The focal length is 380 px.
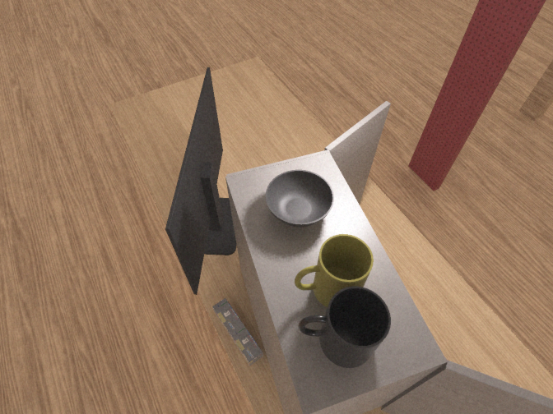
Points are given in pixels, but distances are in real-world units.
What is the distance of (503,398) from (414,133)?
6.951ft

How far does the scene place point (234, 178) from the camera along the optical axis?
0.80 metres

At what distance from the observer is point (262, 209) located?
75.2cm

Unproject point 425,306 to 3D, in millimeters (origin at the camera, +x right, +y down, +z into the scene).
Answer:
(429, 289, 1098)

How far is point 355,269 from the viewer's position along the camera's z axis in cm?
64.8

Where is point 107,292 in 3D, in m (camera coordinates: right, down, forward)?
(-0.819, 0.413, 1.837)

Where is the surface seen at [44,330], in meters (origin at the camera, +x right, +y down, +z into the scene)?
(-1.059, 0.564, 1.728)

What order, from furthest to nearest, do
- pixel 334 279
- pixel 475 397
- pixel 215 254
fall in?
1. pixel 215 254
2. pixel 475 397
3. pixel 334 279

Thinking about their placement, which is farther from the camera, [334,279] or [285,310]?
[285,310]

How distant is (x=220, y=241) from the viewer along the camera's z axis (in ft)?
3.97

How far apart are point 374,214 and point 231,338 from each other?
613mm

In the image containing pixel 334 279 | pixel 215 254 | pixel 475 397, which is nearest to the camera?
pixel 334 279

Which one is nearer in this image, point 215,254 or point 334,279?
point 334,279

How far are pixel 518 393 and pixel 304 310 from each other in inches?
13.19

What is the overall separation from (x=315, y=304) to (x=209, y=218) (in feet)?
1.99

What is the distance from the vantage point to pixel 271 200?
736 millimetres

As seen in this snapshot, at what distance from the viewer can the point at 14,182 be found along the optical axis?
2230 millimetres

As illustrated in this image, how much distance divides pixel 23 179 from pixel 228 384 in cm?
170.8

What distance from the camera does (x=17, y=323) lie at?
68.80 inches

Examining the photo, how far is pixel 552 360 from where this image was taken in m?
1.66

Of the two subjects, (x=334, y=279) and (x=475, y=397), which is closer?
(x=334, y=279)

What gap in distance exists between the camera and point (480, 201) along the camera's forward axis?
2.16 meters

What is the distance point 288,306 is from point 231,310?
45.3cm
